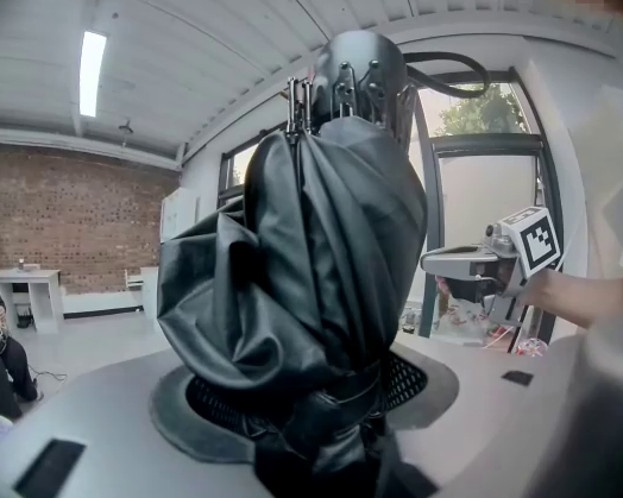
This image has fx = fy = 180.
Out of the spot at (205,98) and the spot at (195,132), the one further from the camera is the spot at (195,132).
The spot at (156,126) has a depth from the camera of 1.8 meters.
From the viewpoint of this photo, the spot at (144,249) is 2.4 meters away.
From where the picture was taken, the spot at (420,322) is about 1.1 meters away.
From where the picture was taken, the spot at (459,216) is about 1.1 meters away.
The spot at (243,150) appears at a camera distance of 2.4 meters.
A string stretched from the spot at (156,126) to the spot at (420,322) would measure 4.0 meters.
